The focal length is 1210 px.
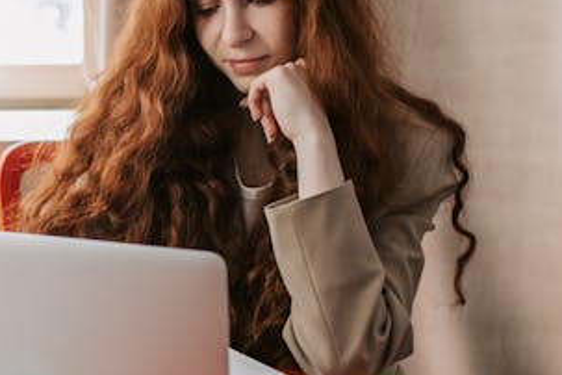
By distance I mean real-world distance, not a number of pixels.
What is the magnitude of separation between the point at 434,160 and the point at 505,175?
48 cm

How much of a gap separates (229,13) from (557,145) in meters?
0.67

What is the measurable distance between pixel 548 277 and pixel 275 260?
26.4 inches

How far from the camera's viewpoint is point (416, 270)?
1.52 m

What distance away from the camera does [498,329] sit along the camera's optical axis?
2.05m

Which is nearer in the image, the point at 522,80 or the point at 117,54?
the point at 117,54

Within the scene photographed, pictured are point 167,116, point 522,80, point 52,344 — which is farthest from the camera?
point 522,80

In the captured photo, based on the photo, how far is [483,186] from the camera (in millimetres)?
2019

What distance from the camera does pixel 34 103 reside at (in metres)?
2.47

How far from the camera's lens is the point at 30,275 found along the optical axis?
89 cm

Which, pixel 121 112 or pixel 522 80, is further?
pixel 522 80

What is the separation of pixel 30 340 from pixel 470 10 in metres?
1.25

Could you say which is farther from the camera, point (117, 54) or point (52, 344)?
point (117, 54)

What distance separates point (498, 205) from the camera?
202 centimetres

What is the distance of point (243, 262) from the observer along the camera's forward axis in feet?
5.09

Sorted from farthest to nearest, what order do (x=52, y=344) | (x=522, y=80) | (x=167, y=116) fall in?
(x=522, y=80)
(x=167, y=116)
(x=52, y=344)

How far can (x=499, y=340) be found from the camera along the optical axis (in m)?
2.05

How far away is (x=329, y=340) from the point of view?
4.17 feet

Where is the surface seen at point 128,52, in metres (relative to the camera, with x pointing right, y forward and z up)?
(-0.21, 1.63, 0.18)

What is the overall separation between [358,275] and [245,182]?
34cm

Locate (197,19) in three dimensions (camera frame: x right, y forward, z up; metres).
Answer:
(-0.11, 1.61, 0.22)

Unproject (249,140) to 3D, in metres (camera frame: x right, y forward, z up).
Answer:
(-0.04, 1.67, 0.07)

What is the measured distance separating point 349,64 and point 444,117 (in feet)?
0.49
